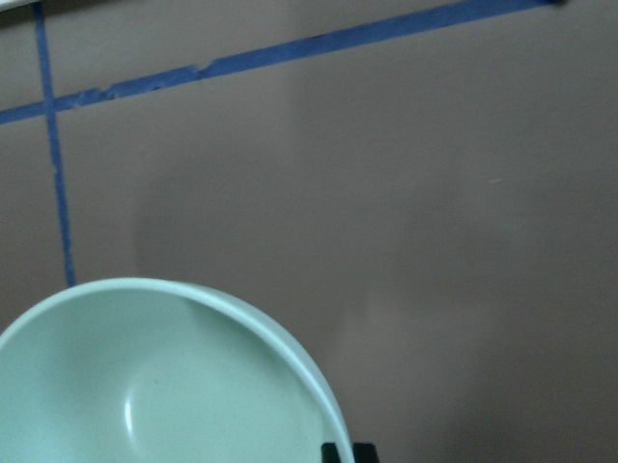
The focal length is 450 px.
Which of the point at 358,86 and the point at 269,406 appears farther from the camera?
the point at 358,86

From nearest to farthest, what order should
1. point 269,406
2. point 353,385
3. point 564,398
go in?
point 269,406
point 564,398
point 353,385

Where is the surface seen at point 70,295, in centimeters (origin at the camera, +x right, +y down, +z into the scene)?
(-9.5, 2.6, 17.7)

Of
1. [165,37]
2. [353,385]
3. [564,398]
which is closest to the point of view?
[564,398]

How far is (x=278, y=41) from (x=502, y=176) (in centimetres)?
13.9

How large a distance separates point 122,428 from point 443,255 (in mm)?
171

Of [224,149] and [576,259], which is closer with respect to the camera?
[576,259]

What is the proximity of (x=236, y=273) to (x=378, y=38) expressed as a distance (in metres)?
0.154

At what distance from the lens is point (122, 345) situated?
190 mm

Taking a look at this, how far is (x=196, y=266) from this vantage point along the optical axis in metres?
0.280

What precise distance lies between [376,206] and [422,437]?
12.5 cm

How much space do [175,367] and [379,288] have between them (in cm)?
11.0

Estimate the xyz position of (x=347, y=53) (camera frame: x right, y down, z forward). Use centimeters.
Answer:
(1.9, -9.3, 23.4)

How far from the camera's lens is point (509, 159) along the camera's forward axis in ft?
0.691

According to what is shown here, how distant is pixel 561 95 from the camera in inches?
7.89

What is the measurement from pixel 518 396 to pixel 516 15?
0.181 metres

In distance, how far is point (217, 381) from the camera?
18.8cm

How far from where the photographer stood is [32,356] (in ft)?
0.604

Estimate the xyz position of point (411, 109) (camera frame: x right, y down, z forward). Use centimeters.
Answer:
(5.1, -6.1, 22.5)

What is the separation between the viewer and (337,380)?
0.825 ft

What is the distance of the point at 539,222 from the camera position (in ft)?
0.683

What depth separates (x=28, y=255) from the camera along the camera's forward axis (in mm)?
335
